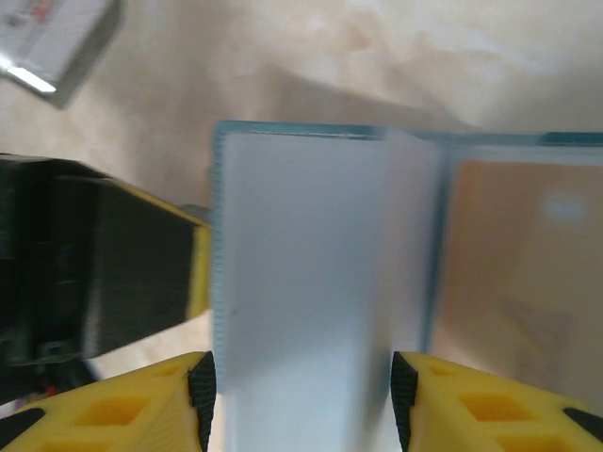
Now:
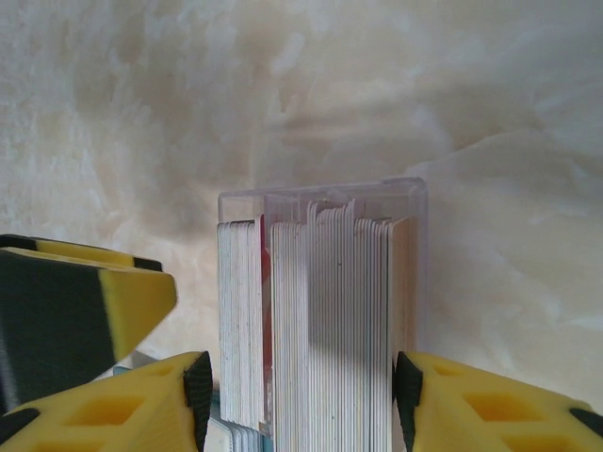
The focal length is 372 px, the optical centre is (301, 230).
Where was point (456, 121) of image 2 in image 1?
out of view
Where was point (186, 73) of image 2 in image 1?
out of view
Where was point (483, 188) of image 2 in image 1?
out of view
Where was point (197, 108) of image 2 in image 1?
out of view
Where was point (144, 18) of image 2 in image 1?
out of view
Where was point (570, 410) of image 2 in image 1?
on the gripper
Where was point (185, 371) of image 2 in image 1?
on the gripper
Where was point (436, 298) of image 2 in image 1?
out of view
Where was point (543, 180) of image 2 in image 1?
out of view
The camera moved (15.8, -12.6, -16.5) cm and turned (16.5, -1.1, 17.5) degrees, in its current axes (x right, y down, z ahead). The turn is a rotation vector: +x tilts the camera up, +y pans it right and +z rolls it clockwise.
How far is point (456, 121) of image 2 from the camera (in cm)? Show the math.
In image 1: out of view, so can't triangulate
Depth by eye ≈ 15.5 cm
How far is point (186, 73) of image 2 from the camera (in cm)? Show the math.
In image 1: out of view, so can't triangulate
Depth by eye ≈ 24.7 cm
